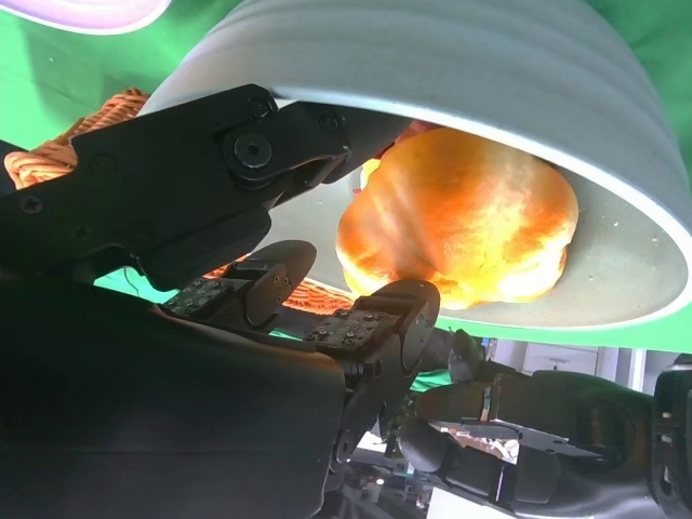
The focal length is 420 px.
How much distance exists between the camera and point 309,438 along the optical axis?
7.1 cm

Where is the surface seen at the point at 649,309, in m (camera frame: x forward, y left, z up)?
(0.145, -0.104, -0.018)

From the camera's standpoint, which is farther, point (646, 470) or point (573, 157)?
point (646, 470)

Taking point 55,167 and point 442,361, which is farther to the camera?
point 442,361

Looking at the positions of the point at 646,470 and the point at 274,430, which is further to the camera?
the point at 646,470

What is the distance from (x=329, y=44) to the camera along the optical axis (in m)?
0.083

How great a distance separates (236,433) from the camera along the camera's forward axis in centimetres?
6.0

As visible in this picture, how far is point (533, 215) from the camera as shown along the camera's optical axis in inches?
5.25

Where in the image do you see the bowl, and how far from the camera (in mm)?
[637,270], 153 mm

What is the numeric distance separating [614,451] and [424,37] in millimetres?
223

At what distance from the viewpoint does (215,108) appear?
7.3 centimetres

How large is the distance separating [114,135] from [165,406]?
43mm

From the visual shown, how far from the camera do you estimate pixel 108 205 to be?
64 mm

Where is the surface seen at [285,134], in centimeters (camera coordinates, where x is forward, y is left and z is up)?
(7.8, 1.2, 2.3)

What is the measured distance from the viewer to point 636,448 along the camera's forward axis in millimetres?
206

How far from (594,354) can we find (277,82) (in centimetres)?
199.2

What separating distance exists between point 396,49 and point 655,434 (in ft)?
0.743

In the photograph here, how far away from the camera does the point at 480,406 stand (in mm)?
216
